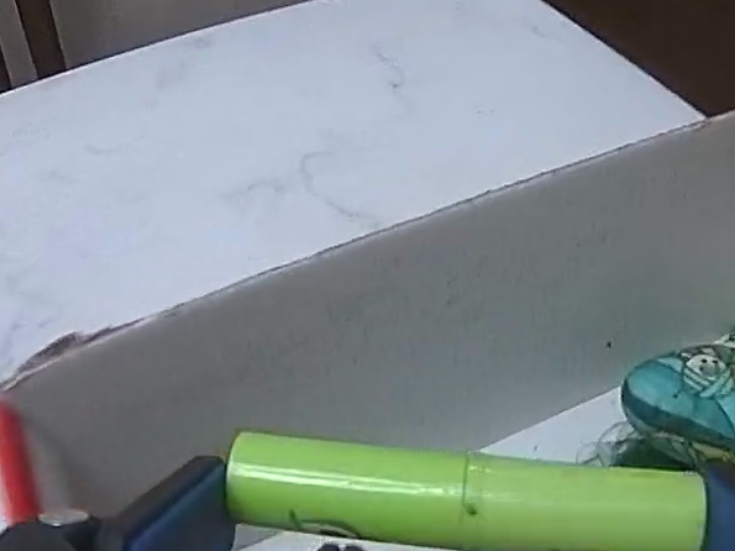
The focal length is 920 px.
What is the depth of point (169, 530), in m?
0.118
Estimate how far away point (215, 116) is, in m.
0.452
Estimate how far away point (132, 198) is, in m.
0.410
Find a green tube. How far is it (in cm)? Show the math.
Pixel: (294, 484)
Edge pixels: (460, 549), (469, 453)
Span in the image = sqrt((469 - 460)**2 + (549 - 453)**2) = 96 px
Actual span ~ 1.6 cm
Depth = focal length * actual span / span in the image = 920 * 1.6 / 96 = 15.3 cm
